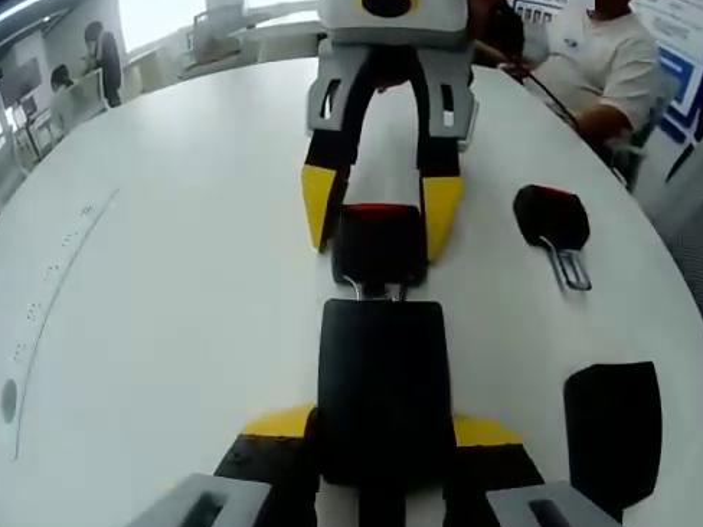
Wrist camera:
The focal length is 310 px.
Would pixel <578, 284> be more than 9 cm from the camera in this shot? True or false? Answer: true
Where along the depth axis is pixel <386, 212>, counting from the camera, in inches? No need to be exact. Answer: Estimated at 7 in.
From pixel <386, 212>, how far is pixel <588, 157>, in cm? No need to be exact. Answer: About 31 cm.
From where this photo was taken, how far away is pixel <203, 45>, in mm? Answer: 2200 mm or so.
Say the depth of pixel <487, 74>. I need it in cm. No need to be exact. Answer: The depth is 51 cm.
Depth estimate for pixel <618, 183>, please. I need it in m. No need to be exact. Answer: It's roughly 0.25 m from the lens.
